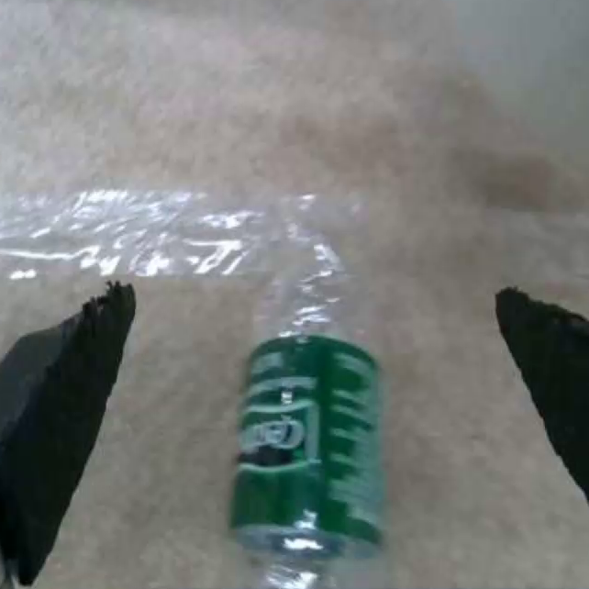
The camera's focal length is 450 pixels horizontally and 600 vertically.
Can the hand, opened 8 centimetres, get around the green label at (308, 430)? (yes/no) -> yes
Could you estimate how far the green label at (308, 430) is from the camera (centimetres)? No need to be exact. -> roughly 16 centimetres
